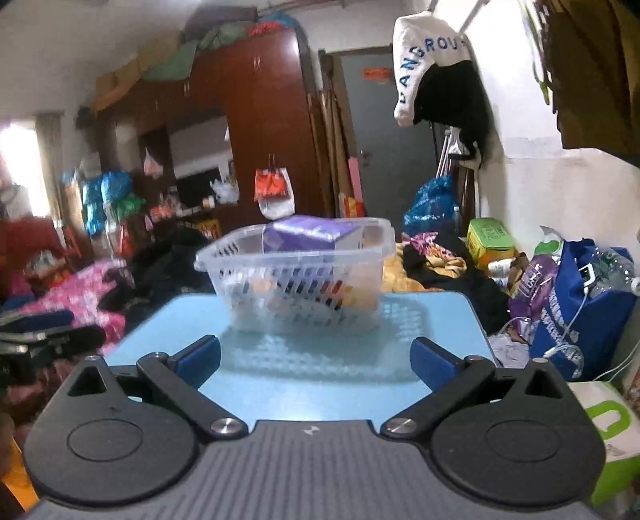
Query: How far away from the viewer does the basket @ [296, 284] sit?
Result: Roughly 40.0cm.
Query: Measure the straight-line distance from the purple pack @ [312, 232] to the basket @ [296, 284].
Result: Roughly 7.3cm.
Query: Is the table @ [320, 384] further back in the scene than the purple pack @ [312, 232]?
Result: No.
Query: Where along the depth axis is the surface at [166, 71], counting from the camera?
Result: Roughly 231.2cm.
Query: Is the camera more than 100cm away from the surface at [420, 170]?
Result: Yes.
